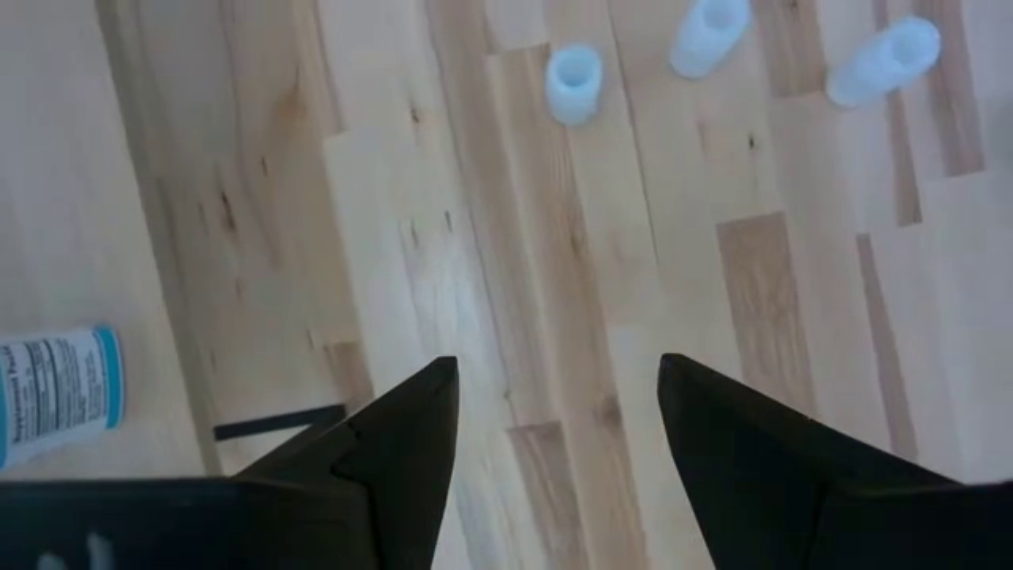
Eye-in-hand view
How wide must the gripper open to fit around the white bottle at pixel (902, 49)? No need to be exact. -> About 3 cm, judging by the image.
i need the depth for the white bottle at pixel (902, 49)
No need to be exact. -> It's roughly 28 cm from the lens.
